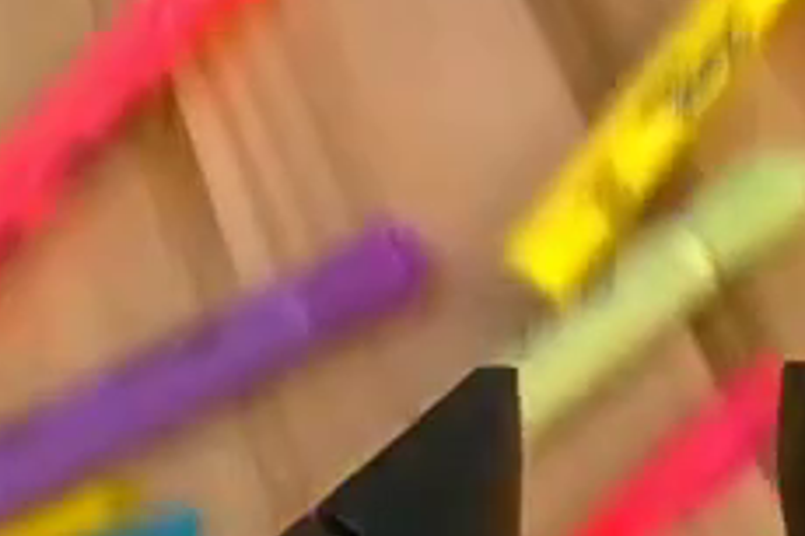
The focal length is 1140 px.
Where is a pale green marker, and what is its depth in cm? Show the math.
Position in the image: (663, 257)
Endpoints: (630, 249), (687, 320)
Size in pixels = sqrt((687 - 630)^2 + (320 - 249)^2) = 91 px
Physical size: about 1.8 cm
Depth = focal length * physical size / size in pixels = 1140 * 1.8 / 91 = 22.5 cm
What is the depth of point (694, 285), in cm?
23.0
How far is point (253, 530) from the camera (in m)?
0.24
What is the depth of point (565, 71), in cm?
26.5
